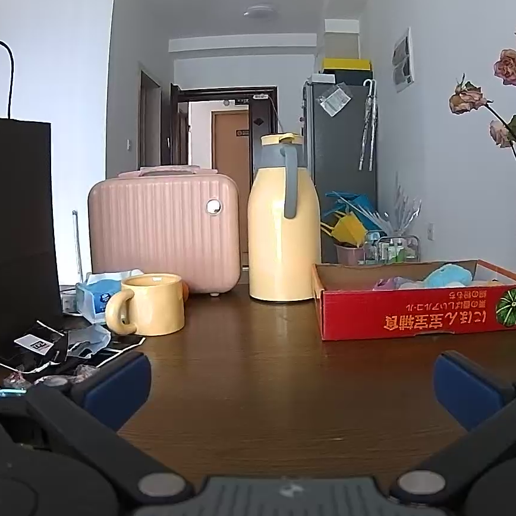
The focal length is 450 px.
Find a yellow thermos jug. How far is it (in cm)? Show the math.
Pixel: (285, 205)
Endpoints: (248, 218), (319, 217)
Size in the image = sqrt((319 - 248)^2 + (218 - 217)^2) = 71 px
Real size: about 13.3 cm
Distance from the camera = focal length * real size / size in the image = 450 * 13.3 / 71 = 84.3 cm
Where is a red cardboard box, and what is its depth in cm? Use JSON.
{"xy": [351, 310], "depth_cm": 59.4}
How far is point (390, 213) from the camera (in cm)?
307.8
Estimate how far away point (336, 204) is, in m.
3.248
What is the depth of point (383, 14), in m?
2.935
